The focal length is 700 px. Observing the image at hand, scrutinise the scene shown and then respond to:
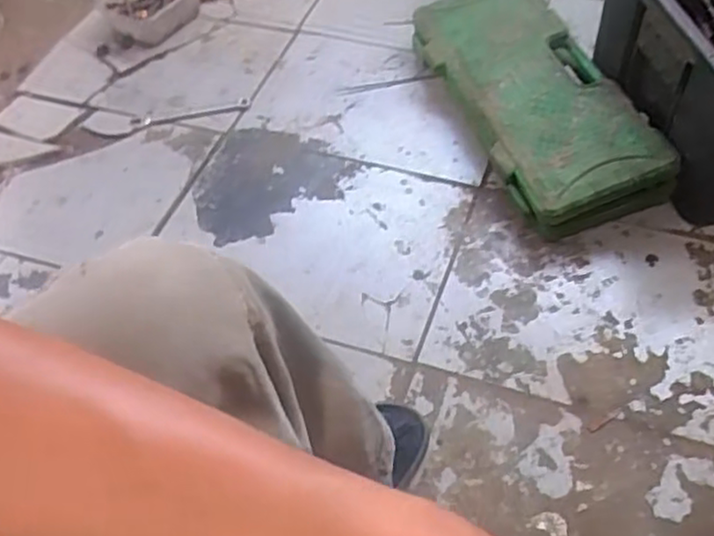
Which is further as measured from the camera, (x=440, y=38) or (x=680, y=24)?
(x=440, y=38)

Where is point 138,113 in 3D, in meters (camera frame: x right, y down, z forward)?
(-0.345, -0.244, 1.150)

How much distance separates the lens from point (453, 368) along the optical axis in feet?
2.718

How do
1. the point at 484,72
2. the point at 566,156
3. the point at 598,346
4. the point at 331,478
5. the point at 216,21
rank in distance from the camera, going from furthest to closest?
the point at 216,21
the point at 484,72
the point at 566,156
the point at 598,346
the point at 331,478

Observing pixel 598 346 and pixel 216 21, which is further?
pixel 216 21

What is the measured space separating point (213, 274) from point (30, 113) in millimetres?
1001

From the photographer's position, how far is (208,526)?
21.8 cm

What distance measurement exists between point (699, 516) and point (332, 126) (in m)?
0.744

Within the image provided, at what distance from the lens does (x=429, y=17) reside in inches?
44.66

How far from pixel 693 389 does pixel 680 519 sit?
15.3 cm

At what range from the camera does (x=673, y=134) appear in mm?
873

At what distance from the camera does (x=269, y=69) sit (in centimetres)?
118.0

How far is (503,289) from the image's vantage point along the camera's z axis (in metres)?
0.888

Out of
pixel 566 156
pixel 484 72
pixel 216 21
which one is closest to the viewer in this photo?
pixel 566 156

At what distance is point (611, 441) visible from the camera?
748mm

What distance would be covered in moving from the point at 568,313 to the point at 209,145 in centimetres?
59.1

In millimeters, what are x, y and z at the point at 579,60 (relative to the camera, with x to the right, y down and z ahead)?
(333, -311, 1040)

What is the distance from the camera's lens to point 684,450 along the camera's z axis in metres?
0.733

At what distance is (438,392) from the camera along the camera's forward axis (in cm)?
81.0

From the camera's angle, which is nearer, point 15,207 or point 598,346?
point 598,346

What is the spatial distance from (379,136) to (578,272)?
37.4cm

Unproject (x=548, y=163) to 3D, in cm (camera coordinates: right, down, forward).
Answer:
(25.3, -13.8, 91.3)

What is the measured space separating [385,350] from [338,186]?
288 mm
